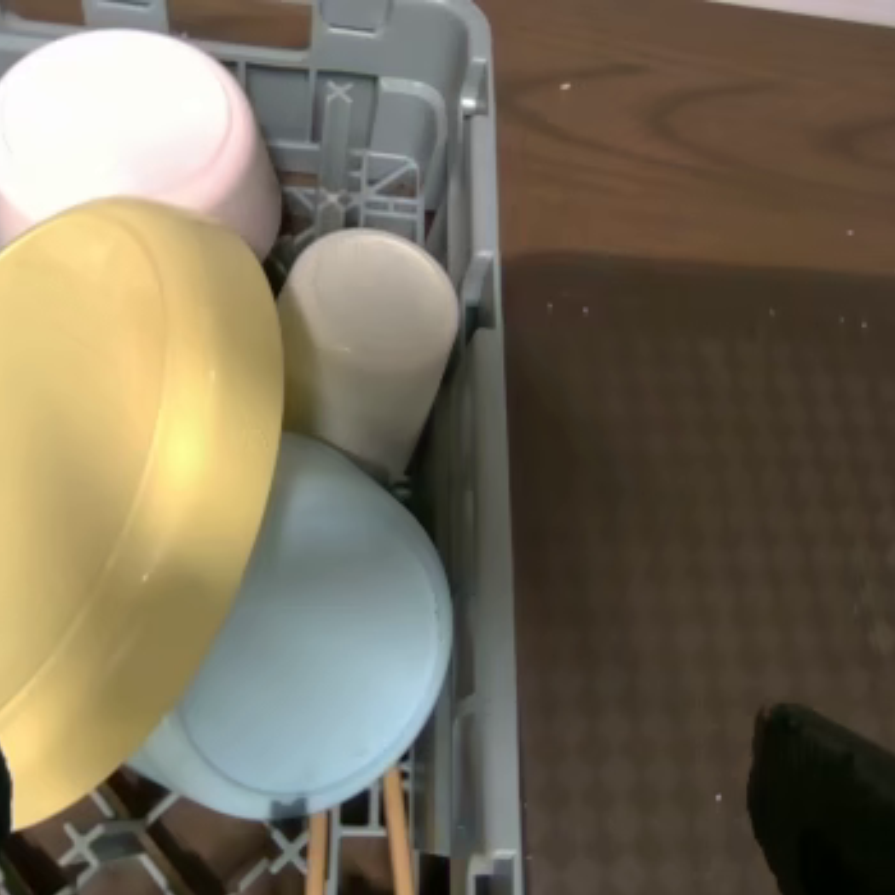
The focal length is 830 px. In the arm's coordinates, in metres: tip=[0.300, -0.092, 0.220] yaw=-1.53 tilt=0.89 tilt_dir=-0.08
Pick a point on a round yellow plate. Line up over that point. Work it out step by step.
Round yellow plate: at (57, 487)
Where the gripper would land: (289, 803)
Offset right in the image ≈ -0.061 m
Offset up in the image ≈ 0.068 m
Image right, in the arm's axes = (cos(yaw), sin(yaw)) = (cos(-1.53), sin(-1.53)) = (0.041, -0.999)
Image up, in the arm's axes = (-sin(yaw), cos(yaw)) = (0.999, 0.041)
Move = offset right × image right + offset up × image up = -0.061 × (0.041, -0.999) + 0.068 × (0.999, 0.041) = (0.065, 0.064) m
Goal = tip + move = (0.300, -0.092) + (0.065, 0.064) = (0.365, -0.028) m
Length of the move = √(0.065² + 0.064²) = 0.091 m
Already lined up (within 0.02 m)? 0.091 ≥ 0.02, so no
